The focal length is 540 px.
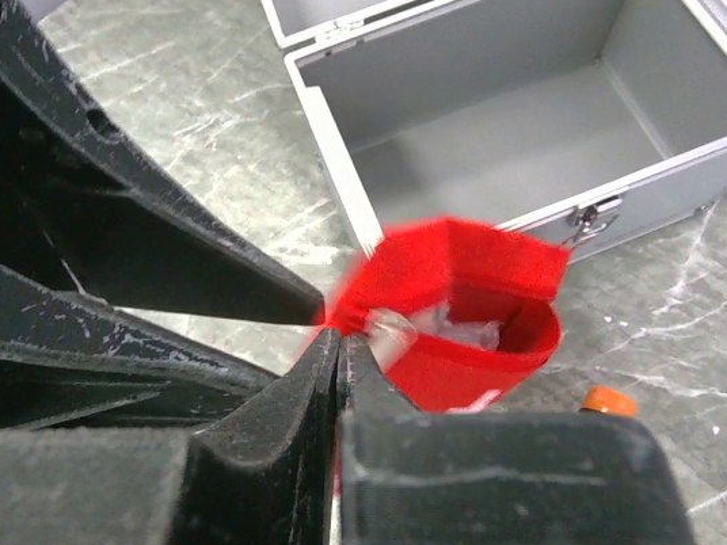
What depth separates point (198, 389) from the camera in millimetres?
141

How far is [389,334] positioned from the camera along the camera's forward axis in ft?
0.52

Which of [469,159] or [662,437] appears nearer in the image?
[662,437]

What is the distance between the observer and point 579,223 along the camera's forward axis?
11.49 inches

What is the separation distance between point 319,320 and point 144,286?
0.05 meters

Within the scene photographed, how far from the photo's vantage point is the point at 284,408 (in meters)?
0.09

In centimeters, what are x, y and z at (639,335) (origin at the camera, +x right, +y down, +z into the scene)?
(18.9, 4.3, 36.2)

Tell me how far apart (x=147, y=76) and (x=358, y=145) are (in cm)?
21.6

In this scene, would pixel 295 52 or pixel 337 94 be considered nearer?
pixel 295 52

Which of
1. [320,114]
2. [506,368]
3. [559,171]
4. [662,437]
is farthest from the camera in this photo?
[559,171]

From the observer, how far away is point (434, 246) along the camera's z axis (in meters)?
0.17

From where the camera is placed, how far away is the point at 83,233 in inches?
5.14

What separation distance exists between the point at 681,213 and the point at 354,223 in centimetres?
24.3

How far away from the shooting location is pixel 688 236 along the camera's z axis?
38.3cm

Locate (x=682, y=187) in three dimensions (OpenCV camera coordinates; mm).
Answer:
(188, -50, 312)

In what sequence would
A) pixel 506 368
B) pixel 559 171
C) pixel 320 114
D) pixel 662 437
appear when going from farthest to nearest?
1. pixel 559 171
2. pixel 662 437
3. pixel 320 114
4. pixel 506 368

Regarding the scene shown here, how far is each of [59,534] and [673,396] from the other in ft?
1.28

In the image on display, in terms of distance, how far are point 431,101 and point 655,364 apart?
0.811 feet

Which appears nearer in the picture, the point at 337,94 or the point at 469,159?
the point at 337,94

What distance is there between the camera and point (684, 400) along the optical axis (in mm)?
345

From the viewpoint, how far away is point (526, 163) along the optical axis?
41.2 cm

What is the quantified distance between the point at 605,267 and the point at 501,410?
0.13 metres

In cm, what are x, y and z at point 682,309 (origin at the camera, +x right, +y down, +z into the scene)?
(22.1, 2.6, 36.5)
